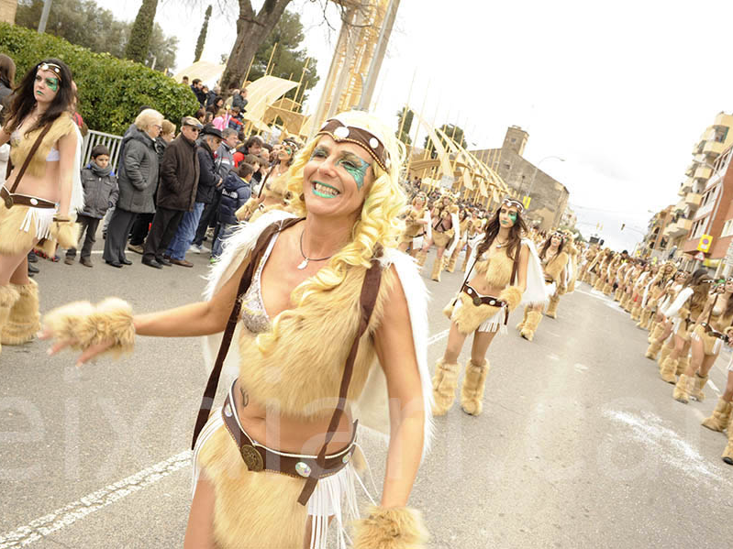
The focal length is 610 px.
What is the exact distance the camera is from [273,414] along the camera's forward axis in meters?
1.88

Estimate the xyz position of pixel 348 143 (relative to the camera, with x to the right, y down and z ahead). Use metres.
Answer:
(-0.06, -0.41, 1.91)

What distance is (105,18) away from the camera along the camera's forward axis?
43.9 metres

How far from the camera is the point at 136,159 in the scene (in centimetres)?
808

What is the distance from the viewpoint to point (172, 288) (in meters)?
7.94

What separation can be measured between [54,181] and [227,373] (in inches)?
114

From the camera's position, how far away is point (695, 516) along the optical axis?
5.30m

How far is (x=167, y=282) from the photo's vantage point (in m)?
8.14

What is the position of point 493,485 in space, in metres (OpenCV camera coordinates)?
(0.99, 1.65, 4.80)

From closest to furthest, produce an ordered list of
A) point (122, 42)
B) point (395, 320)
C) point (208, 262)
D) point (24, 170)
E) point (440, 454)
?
point (395, 320)
point (24, 170)
point (440, 454)
point (208, 262)
point (122, 42)

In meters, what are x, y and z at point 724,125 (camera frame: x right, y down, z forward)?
(38.55, -16.13, 67.10)

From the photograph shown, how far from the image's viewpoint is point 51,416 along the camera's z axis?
12.7ft

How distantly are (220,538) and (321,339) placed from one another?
701 millimetres

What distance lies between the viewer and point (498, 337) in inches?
438

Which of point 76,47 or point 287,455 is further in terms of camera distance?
point 76,47

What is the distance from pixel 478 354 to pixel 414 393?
4354 millimetres

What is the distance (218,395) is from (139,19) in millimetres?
29326

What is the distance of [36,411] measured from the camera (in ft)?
12.7

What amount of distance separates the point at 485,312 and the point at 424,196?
34.2 feet

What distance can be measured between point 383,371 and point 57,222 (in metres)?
3.26

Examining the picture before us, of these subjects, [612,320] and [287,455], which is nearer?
[287,455]

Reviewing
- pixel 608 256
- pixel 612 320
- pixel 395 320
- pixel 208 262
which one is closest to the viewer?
pixel 395 320

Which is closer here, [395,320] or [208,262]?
[395,320]
